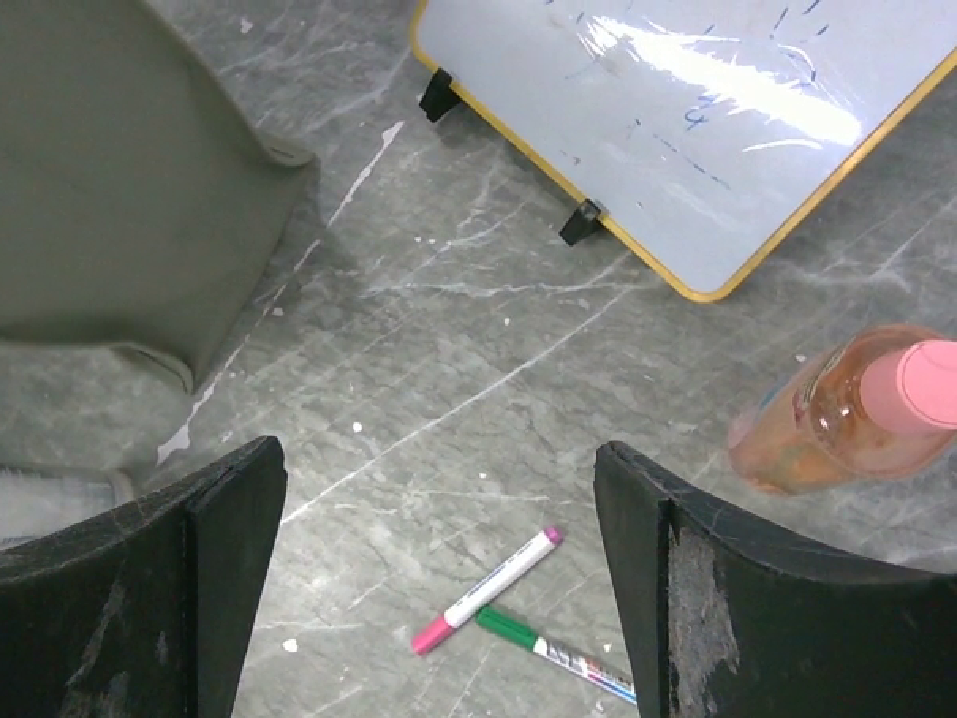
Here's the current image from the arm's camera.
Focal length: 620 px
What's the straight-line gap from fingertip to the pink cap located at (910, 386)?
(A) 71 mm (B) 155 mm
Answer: B
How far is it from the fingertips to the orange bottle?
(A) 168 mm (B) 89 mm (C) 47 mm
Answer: A
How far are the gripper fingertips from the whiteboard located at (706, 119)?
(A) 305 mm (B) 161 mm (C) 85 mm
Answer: A
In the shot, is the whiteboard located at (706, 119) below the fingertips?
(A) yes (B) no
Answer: B
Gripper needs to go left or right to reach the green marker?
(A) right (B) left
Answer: A
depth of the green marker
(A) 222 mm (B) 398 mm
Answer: B
